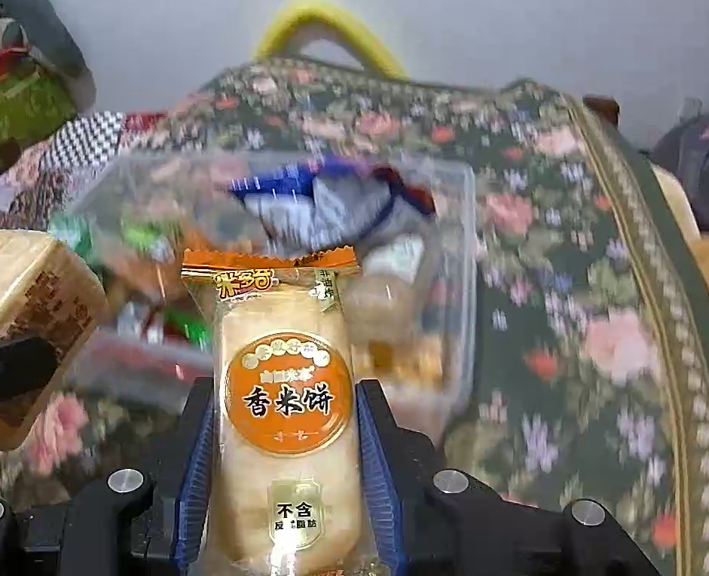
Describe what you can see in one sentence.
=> A gripper is holding a packaged rice cracker with an orange label in front of a clear plastic box of assorted items on a floral tablecloth, with part of another object visible at the left edge.
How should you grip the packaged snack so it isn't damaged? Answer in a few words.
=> Gently, without crushing it.
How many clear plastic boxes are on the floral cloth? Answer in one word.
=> One
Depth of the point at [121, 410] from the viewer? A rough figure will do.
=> 24cm
